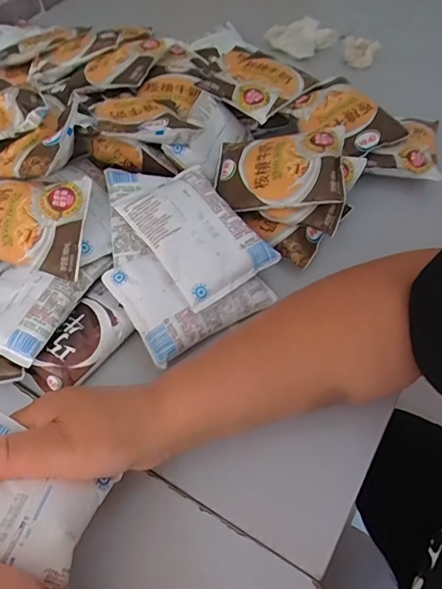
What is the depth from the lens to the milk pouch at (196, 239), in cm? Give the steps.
Edges: (158, 184), (237, 288)
Real span across the view ≈ 12.0 cm
Span in the image = √((237 − 158)² + (288 − 184)²) = 131 px
Focal length ≈ 460 px
Depth = focal length × real span / span in the image = 460 × 12.0 / 131 = 42.1 cm
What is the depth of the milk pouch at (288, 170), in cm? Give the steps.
Edges: (216, 176), (341, 165)
Real span across the view ≈ 12.4 cm
Span in the image = √((341 − 216)² + (176 − 165)²) = 125 px
Depth = focal length × real span / span in the image = 460 × 12.4 / 125 = 45.6 cm
